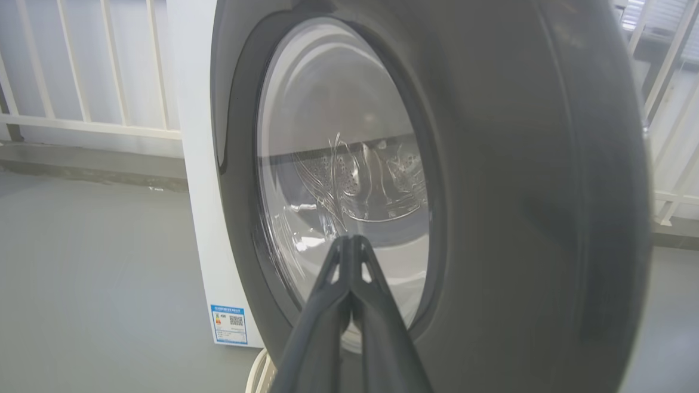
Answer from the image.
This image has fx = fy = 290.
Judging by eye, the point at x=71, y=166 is 1.234m from the camera.
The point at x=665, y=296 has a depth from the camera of 0.913m.
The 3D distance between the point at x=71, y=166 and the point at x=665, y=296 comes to 2.284m.
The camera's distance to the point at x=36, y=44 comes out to 1.098m.
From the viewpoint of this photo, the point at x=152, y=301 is 0.744m away.
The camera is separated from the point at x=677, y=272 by 1.041m.
